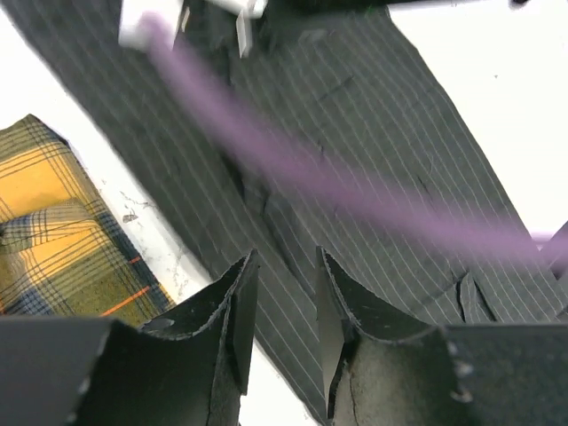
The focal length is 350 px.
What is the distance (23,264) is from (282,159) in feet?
0.640

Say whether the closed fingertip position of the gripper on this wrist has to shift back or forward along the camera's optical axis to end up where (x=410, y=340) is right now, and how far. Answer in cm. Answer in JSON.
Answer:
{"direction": "back", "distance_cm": 10.9}

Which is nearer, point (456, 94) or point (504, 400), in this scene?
point (504, 400)

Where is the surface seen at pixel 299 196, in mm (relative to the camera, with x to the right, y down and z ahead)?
(9, -15, 300)

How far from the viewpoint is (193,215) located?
0.275 metres

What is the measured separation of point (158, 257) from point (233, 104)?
0.450 ft

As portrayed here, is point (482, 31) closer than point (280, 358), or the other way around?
point (280, 358)

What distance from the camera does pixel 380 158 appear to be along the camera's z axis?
322mm

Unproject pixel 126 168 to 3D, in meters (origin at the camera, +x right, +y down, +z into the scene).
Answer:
(-0.123, -0.035, 0.262)

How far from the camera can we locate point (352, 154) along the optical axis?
0.315m

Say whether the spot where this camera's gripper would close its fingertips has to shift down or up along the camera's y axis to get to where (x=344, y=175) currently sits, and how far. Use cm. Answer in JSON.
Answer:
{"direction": "up", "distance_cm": 5.4}

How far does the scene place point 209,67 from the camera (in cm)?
28.1

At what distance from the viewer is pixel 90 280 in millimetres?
221

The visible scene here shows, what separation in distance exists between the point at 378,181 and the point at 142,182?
203 mm

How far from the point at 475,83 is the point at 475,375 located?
0.400 meters

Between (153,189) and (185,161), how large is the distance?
33 millimetres

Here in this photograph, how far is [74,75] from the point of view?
10.00 inches

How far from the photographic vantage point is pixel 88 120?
25.6 cm

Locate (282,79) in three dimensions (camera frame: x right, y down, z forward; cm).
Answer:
(-0.5, -11.6, 29.8)

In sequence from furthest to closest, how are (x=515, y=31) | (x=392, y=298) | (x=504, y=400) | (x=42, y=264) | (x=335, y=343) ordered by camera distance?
(x=515, y=31) → (x=392, y=298) → (x=42, y=264) → (x=335, y=343) → (x=504, y=400)

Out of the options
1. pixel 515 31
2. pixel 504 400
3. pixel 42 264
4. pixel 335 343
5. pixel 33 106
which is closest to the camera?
pixel 504 400

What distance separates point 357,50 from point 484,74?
14.8 cm

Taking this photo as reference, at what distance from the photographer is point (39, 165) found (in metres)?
0.226

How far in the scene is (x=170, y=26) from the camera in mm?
271

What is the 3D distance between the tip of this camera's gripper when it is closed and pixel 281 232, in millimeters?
145

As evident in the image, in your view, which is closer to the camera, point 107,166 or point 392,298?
point 107,166

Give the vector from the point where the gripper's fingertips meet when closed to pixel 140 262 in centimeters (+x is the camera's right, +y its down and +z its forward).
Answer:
(-10.4, 1.6, 9.8)
